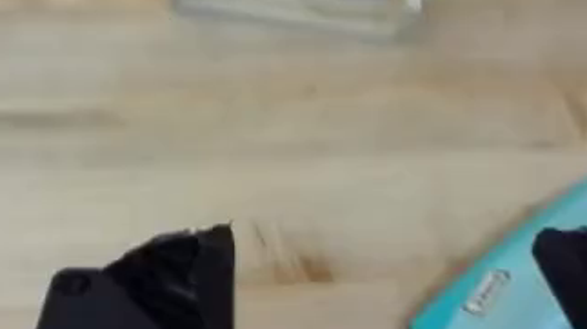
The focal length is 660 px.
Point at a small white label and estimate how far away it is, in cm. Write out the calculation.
Location: (498, 277)
Edge pixels: (472, 313), (502, 270)
Apparent size = sqrt((502 - 472)^2 + (313 - 270)^2) = 52 px
Physical size ≈ 3.2 cm
Depth = focal length * physical size / apparent size = 660 * 3.2 / 52 = 40.6 cm
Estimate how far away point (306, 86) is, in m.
0.49
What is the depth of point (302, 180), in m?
0.46
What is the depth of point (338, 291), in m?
0.43
